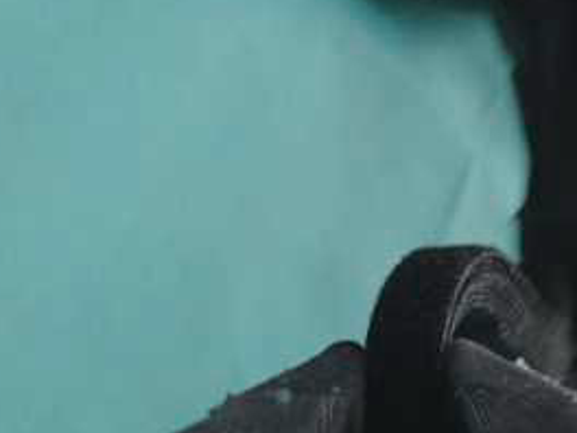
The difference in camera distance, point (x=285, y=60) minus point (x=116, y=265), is 9.3 cm.
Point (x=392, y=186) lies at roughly 44.0 cm from the camera.
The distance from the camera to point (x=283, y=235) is 39.1 cm.
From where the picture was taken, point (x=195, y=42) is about 40.7 cm away.
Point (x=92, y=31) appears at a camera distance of 37.9 cm.
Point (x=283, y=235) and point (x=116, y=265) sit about 6.4 cm from each other.
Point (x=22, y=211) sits 33.0 cm from the camera.
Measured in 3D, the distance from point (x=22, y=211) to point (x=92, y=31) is 7.0 cm.
